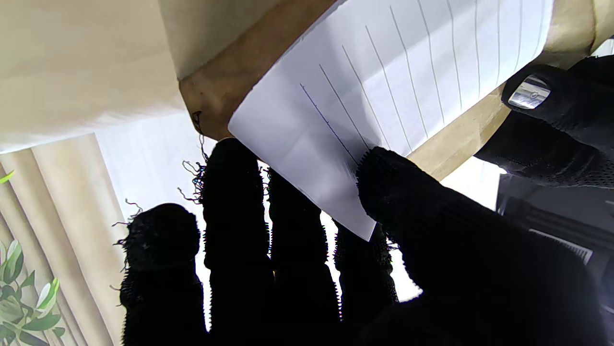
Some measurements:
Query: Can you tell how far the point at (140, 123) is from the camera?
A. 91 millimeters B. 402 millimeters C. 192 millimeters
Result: B. 402 millimeters
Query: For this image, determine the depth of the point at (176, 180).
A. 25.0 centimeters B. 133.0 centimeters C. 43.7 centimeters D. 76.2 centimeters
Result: C. 43.7 centimeters
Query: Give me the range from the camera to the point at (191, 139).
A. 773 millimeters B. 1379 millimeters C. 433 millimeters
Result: C. 433 millimeters
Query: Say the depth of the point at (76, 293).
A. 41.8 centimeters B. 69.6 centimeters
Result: A. 41.8 centimeters
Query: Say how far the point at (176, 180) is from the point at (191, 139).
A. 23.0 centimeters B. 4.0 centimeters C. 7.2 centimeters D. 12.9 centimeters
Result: C. 7.2 centimeters
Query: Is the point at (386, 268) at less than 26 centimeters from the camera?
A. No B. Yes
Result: B. Yes
